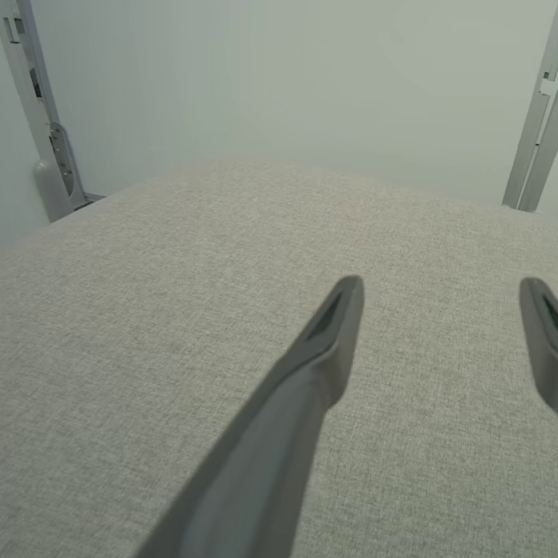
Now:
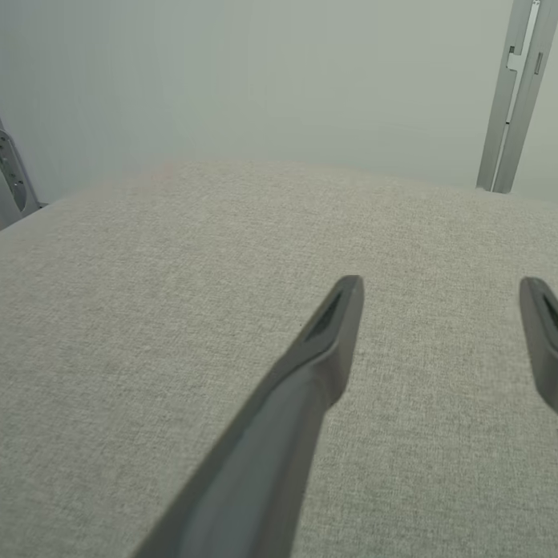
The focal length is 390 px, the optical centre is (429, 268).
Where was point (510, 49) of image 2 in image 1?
[544, 75]
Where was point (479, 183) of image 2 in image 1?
[505, 201]
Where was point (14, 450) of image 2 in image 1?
[87, 415]
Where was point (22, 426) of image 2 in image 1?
[95, 394]
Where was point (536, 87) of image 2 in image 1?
out of view
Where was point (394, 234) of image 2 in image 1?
[431, 245]
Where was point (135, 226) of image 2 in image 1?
[192, 221]
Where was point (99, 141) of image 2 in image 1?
[147, 138]
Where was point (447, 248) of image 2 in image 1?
[480, 261]
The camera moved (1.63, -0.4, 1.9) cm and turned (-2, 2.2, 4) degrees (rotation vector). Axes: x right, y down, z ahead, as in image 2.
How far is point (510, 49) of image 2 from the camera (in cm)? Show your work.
Match in image 1: (544, 75)
Lens distortion: small
Without the rotation = (544, 75) rotated by (2, -2.2, -4) degrees = (516, 53)
Shift in x = 516 - 510 = 6 px, too small to triangulate
Estimated depth: about 66.7 cm
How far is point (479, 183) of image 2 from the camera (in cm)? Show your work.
Match in image 1: (505, 201)
Lens distortion: small
Without the rotation = (505, 201) rotated by (2, -2.2, -4) degrees = (485, 183)
Shift in x = 485 - 479 = 6 px, too small to triangulate
Estimated depth: about 80.4 cm
